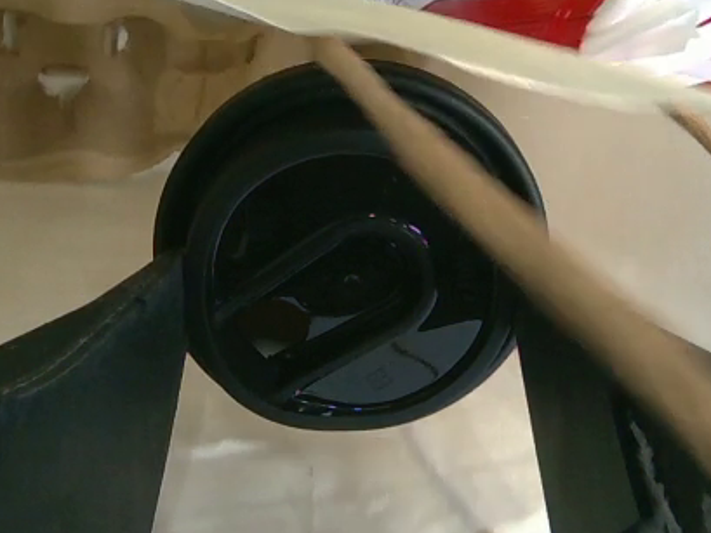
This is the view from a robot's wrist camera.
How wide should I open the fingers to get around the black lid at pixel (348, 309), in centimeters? 7.9
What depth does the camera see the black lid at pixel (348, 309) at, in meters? 0.148
